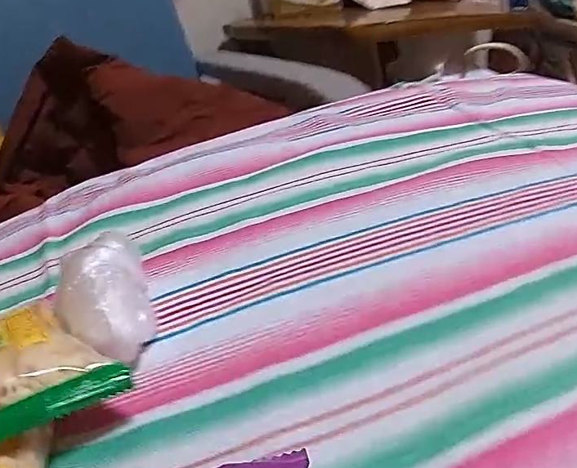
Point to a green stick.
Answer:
(45, 409)

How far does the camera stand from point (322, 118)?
1.343 feet

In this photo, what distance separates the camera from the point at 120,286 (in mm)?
194

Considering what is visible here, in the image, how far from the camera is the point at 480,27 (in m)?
0.893

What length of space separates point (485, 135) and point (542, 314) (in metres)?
0.203

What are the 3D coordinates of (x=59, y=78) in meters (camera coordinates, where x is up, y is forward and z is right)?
(0.237, 0.640, -0.308)

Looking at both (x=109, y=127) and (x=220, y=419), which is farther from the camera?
(x=109, y=127)

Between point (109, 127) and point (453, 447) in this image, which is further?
point (109, 127)

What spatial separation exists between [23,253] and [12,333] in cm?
15.1

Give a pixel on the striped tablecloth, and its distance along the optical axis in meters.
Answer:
[554,327], 0.176 meters

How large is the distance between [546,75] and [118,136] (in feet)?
4.284

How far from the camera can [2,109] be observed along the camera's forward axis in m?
0.756

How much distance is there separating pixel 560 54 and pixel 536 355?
5.090 ft

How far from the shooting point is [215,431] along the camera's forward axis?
0.155 meters

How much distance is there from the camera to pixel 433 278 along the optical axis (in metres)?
0.212

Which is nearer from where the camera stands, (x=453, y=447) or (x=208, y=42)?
(x=453, y=447)

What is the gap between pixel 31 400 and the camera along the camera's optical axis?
0.138 m

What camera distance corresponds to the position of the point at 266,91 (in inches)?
26.85

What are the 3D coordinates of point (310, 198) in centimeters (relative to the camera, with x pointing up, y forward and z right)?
(2.1, 29.1, 1.3)
